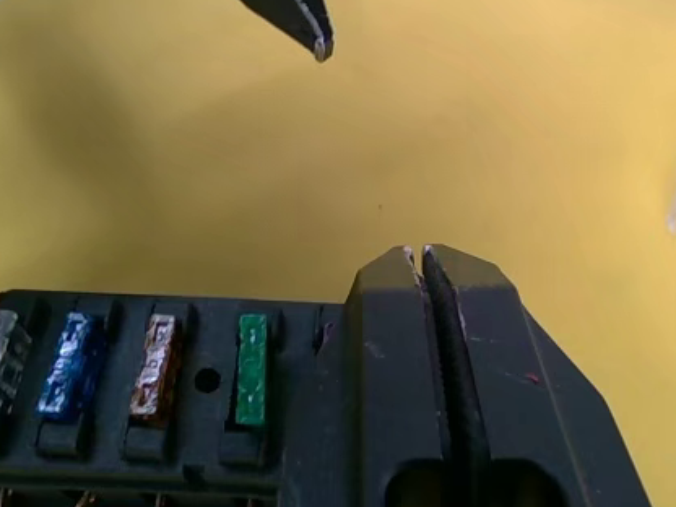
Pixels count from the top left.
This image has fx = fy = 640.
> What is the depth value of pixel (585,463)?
It's about 61 mm away.
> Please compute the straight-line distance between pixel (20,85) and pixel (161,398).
About 118 mm.
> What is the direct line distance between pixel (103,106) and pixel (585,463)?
roughly 167 mm
